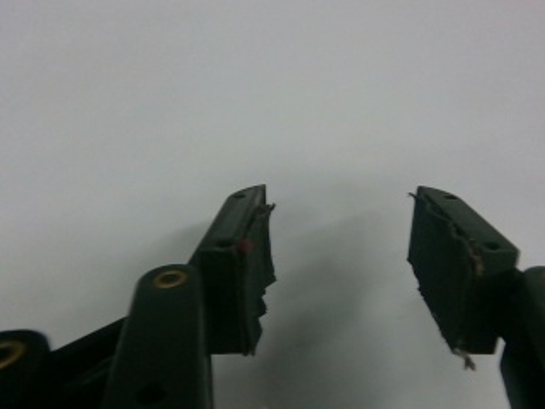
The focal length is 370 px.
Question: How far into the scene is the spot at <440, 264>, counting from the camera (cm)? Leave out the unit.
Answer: 8.1

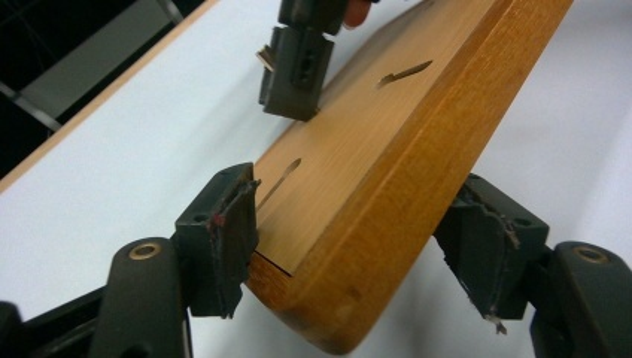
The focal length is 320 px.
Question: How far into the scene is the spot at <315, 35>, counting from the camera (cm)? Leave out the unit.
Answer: 13.9

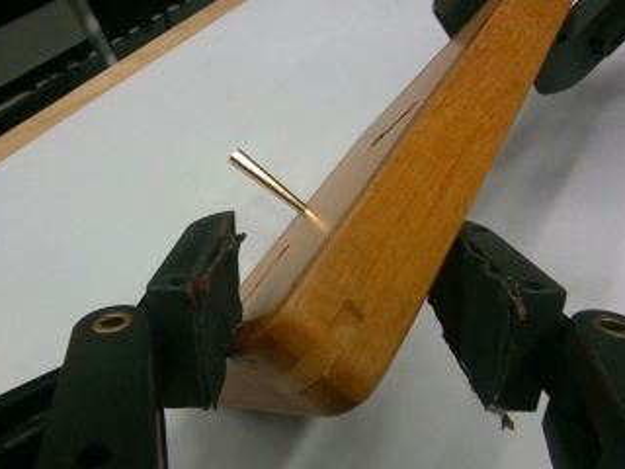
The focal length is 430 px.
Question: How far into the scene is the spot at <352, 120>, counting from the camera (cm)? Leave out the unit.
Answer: 27.7

